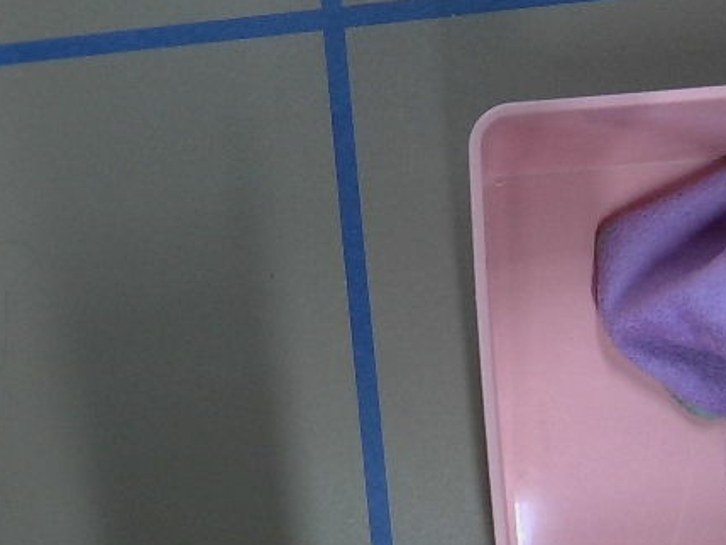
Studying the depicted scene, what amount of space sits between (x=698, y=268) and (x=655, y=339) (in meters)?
0.04

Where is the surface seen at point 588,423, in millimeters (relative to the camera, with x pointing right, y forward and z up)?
(105, 359, -70)

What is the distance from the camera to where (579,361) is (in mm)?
360

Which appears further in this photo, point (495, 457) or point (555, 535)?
point (555, 535)

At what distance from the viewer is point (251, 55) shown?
1.222 feet

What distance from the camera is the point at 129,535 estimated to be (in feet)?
1.22

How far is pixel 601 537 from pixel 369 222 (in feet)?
0.60

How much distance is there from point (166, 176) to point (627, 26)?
22.6 centimetres

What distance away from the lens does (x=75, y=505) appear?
0.38 m

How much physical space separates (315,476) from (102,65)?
21.9cm

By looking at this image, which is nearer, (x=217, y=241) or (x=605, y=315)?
(x=605, y=315)

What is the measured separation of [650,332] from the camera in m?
0.33

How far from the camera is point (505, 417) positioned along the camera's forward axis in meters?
0.36

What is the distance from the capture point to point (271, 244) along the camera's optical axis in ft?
1.22

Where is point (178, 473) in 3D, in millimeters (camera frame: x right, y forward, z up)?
(-87, 372, -95)

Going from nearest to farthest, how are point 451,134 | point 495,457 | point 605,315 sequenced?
1. point 495,457
2. point 605,315
3. point 451,134

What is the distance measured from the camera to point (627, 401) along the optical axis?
0.36 m

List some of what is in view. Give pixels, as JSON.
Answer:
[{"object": "pink tray", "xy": [496, 400]}]
